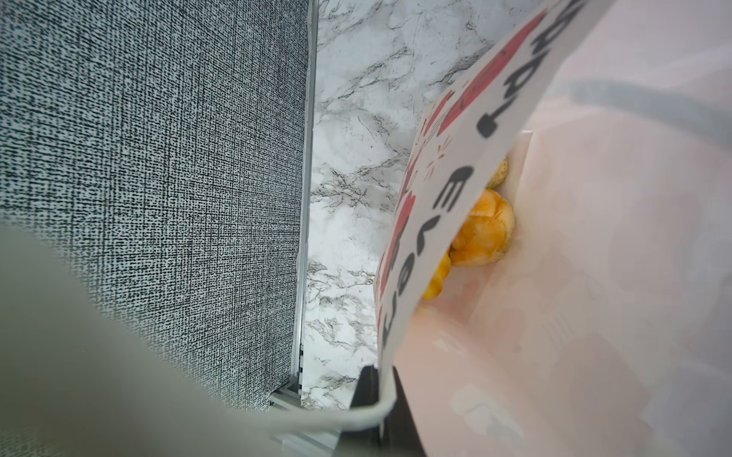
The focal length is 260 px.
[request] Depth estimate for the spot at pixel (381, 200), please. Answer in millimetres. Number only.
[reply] 369
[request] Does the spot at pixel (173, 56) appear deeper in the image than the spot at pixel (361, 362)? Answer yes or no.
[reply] no
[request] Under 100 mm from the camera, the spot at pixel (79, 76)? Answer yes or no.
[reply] no
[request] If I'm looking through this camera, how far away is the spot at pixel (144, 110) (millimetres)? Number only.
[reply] 276
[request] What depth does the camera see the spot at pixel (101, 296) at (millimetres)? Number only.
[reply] 258
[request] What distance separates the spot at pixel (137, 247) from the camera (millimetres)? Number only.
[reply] 281
